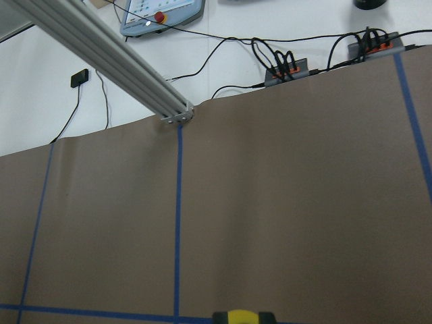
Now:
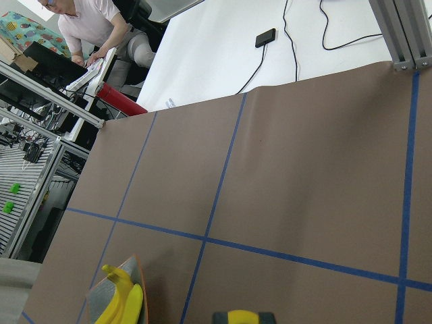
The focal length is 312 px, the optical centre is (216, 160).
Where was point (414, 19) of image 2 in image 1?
[155, 90]
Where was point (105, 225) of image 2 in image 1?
out of view
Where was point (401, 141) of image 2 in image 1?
[172, 189]
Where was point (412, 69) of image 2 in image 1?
[177, 122]
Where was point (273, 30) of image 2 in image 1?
[86, 70]
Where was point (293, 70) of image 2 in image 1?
[104, 113]
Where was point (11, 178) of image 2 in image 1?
out of view
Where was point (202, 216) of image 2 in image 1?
[18, 284]
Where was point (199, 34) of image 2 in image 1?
[17, 70]
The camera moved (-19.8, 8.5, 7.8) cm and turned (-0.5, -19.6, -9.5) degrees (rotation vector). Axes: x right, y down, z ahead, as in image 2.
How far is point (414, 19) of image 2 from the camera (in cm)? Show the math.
Same point in image 1: (155, 90)
Lens distortion: small
Corrected for the turn = (155, 90) rotated by (0.5, 19.6, 9.5) degrees = (275, 87)
Disparity in x = 275 − 414 = -139 px
Pixels from centre = 275 − 216 = 59 px
Depth = (focal length × move right − pixels from centre × move ahead) ÷ disparity = (312 × (-19.8) − 59 × 7.8) ÷ (-139) = (-6177.6 − 460.2) ÷ (-139) = -6637.8 ÷ (-139) = 47.8 cm
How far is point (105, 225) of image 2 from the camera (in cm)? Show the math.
Same point in image 1: out of view, so can't triangulate
Depth ≈ 101.7 cm
